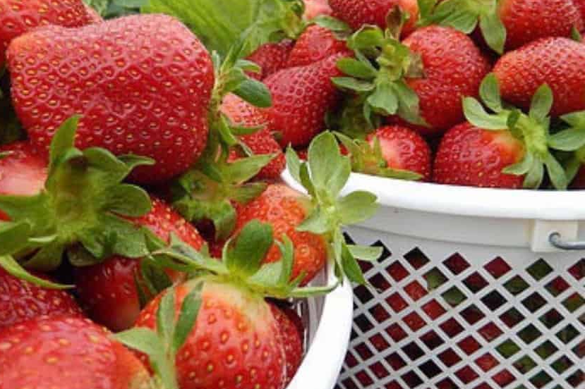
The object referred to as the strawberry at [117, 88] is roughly 0.045 m long.
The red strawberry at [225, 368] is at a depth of 0.274 m.
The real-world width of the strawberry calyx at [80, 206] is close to 0.031 m.
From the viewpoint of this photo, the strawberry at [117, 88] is 0.311 m away.
